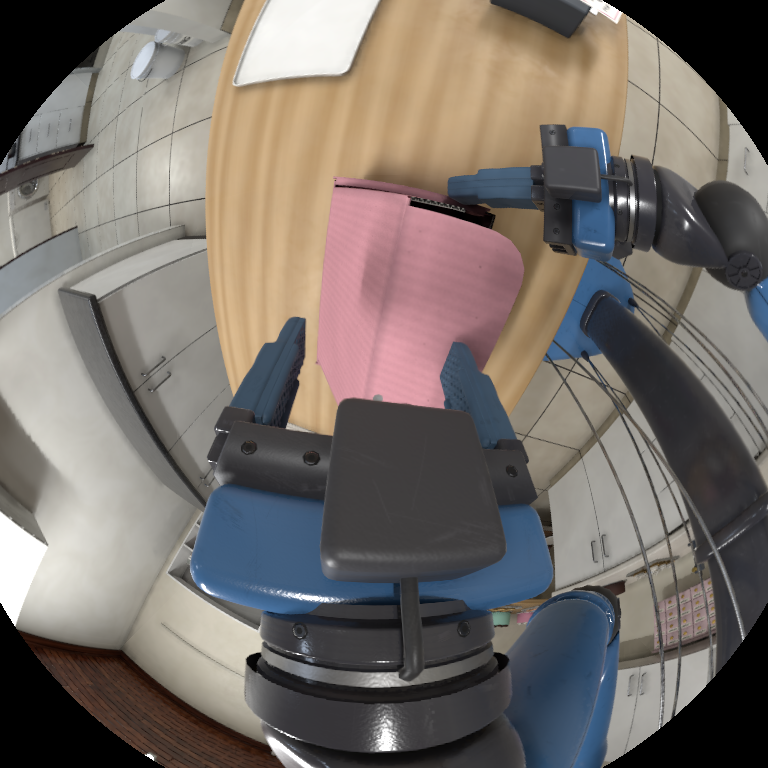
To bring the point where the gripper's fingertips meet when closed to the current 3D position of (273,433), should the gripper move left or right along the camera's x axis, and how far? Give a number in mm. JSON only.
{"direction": "left", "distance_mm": 27}

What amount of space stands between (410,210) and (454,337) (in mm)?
79

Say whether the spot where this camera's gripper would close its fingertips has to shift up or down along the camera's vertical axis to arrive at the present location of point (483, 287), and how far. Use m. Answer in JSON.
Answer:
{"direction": "up", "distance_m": 0.032}

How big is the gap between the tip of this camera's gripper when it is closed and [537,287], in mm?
268

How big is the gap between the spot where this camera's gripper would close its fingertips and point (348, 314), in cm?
7.7

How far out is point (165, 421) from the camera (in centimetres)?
90.0

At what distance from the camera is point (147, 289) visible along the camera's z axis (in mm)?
647

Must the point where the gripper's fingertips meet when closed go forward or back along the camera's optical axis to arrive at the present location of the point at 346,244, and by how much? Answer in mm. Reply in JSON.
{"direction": "forward", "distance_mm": 44}

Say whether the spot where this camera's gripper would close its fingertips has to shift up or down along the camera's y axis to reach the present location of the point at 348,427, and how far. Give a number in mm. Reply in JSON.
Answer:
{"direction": "down", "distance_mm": 29}

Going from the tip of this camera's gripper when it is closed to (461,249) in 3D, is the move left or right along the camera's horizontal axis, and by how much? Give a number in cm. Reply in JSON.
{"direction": "right", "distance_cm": 4.5}

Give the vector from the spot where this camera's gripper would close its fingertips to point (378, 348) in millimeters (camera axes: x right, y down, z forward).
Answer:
(0, -3, 25)

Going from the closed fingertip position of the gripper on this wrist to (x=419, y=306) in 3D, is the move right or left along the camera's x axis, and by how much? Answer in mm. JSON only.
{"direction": "right", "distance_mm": 25}

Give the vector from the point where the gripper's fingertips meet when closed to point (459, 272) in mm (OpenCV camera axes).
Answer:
(45, -40, -24)

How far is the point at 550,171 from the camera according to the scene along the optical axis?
0.324 feet

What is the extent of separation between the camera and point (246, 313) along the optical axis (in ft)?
1.42

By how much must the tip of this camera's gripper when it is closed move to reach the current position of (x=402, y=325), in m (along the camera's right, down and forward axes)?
(0.015, -0.016, 0.008)

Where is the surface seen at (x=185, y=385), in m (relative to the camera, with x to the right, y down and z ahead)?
(-0.919, 0.007, 0.996)

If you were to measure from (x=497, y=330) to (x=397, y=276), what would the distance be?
66 millimetres

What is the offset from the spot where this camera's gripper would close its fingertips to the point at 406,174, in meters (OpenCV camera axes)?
(0.031, -0.231, 0.094)

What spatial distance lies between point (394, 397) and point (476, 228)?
0.13 m
